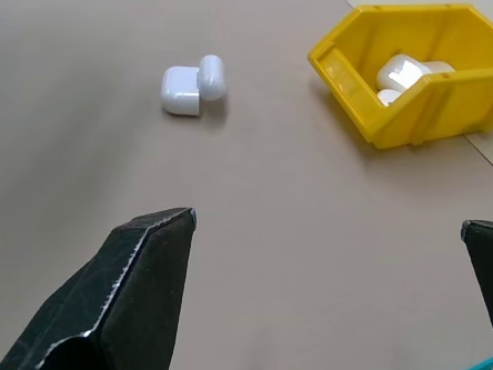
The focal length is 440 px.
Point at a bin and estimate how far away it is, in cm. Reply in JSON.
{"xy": [465, 100], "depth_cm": 34.2}
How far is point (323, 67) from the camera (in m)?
0.37
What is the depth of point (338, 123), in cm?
36.6
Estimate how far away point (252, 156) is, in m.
0.32
